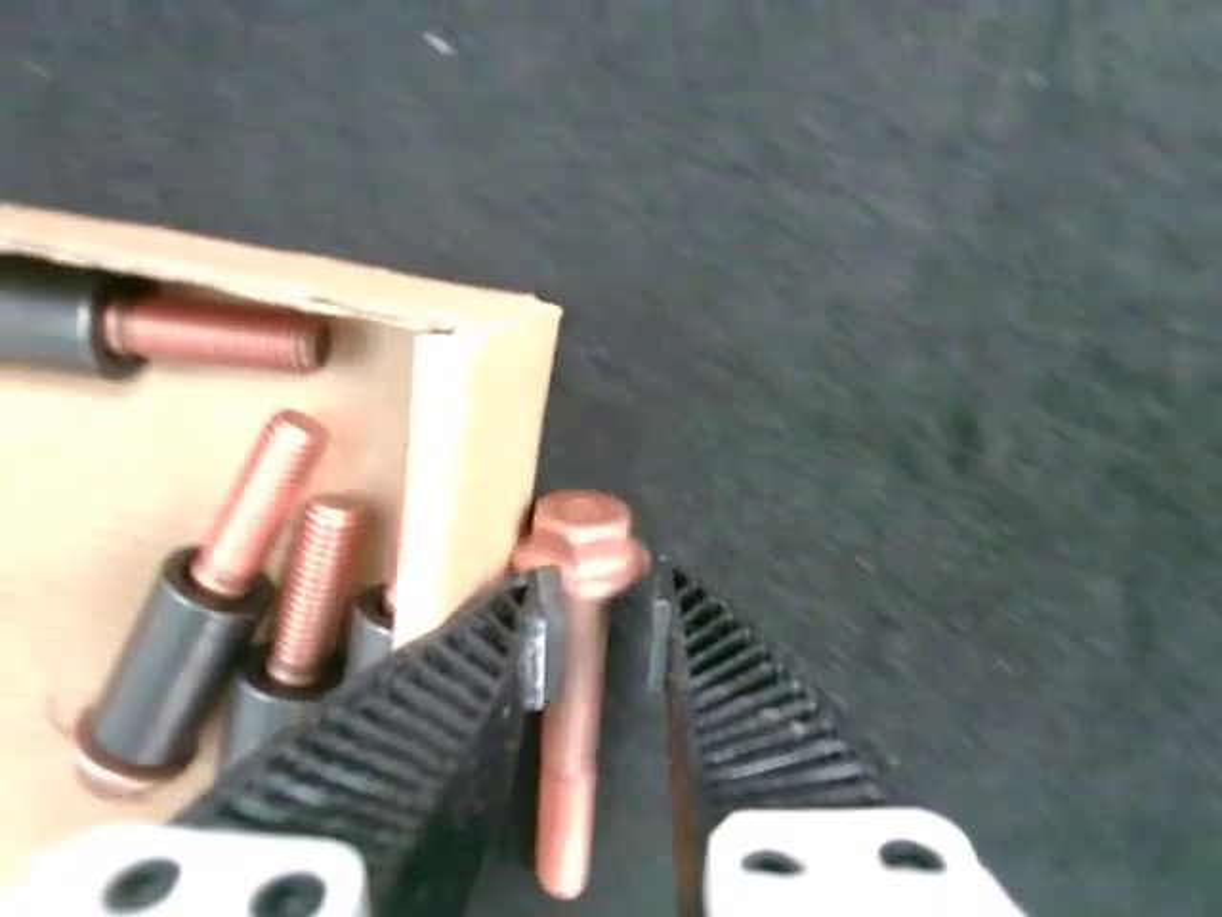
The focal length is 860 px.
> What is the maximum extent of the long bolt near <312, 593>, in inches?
1.4
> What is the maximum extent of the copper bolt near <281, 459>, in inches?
1.3
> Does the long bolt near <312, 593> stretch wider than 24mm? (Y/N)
N
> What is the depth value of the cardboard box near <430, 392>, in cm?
11.0
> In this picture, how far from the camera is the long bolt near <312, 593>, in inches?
5.7
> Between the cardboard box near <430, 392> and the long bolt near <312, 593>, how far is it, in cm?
5.5
